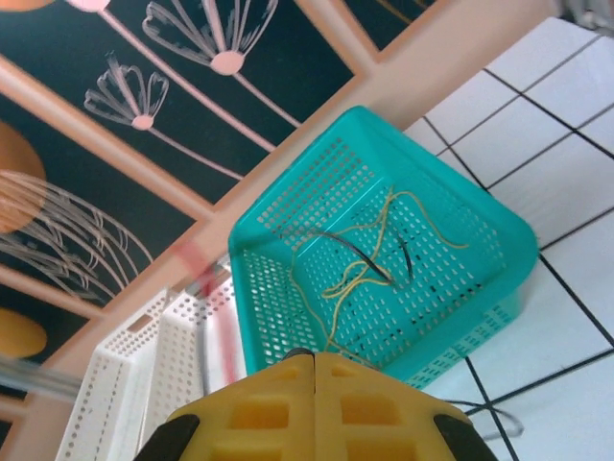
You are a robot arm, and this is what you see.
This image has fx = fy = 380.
From the lens, the teal basket at (269, 288) is about 487 mm away.
The spot at (128, 433) appears at a camera distance of 654 mm.
The distance between the lens and the spot at (65, 414) is 871 mm.
Along the camera's viewing axis, the spot at (400, 207) is 489 mm out.
The straight-line distance between the spot at (128, 433) and the teal basket at (269, 288) is 417 mm.
The spot at (317, 45) lies at roughly 502 mm from the camera.
By my estimate, the spot at (551, 89) is 427 mm from the camera.
